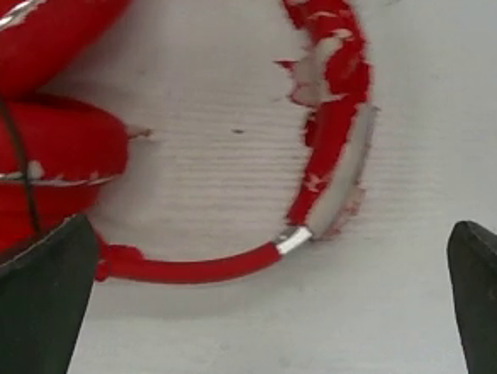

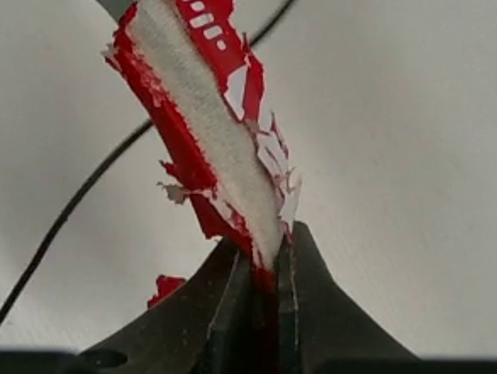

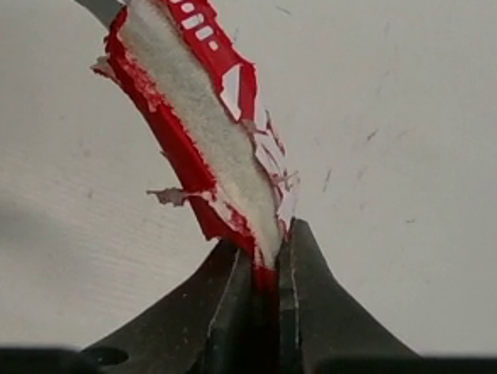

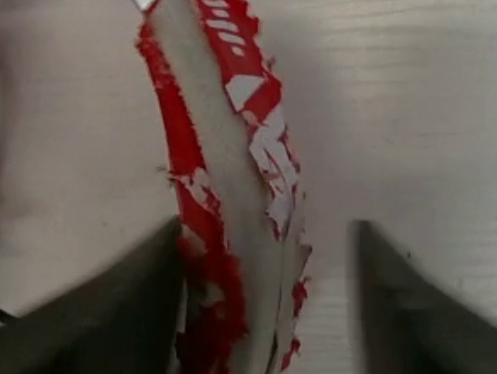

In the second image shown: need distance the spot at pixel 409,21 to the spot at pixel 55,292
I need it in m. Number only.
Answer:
0.288
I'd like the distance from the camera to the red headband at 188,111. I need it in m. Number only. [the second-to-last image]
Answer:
0.115
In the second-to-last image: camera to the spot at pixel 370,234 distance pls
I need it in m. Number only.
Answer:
0.413
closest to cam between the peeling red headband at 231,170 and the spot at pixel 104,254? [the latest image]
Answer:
peeling red headband at 231,170
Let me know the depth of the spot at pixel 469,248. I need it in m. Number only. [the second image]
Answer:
0.432
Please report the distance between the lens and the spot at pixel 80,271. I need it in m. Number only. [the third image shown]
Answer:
0.355
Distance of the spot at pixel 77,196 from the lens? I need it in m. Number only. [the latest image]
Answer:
0.217
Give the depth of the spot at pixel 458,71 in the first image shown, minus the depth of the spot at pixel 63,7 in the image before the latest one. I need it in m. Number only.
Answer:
-0.079
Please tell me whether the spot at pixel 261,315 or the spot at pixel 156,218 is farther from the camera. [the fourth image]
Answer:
spot at pixel 156,218
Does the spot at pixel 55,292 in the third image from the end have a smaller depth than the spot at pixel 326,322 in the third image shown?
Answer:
no
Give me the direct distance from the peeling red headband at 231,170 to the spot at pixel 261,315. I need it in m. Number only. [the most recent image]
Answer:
0.031
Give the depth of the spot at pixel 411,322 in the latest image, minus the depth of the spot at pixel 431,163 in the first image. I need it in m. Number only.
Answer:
-0.203
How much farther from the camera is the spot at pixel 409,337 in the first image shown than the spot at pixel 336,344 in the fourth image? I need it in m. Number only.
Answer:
0.085
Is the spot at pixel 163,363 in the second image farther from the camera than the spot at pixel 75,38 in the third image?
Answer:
no
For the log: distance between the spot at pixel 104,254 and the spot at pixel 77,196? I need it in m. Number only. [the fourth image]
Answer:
0.020
